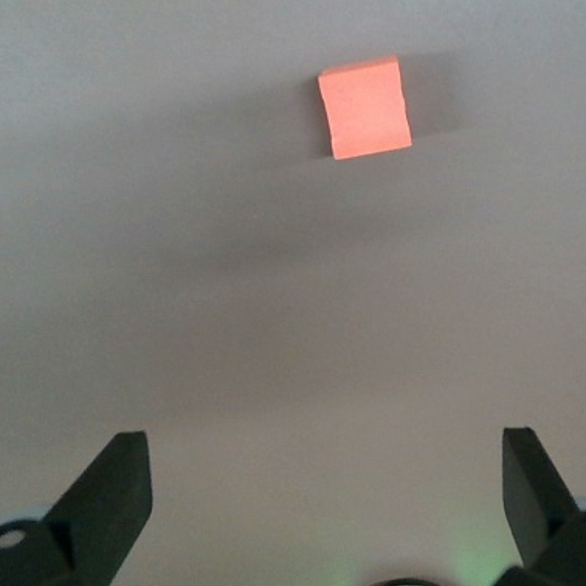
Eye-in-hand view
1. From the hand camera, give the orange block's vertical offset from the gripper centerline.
up 4.7 inches
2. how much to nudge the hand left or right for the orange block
right 0.4 inches
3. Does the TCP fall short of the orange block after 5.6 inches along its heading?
yes
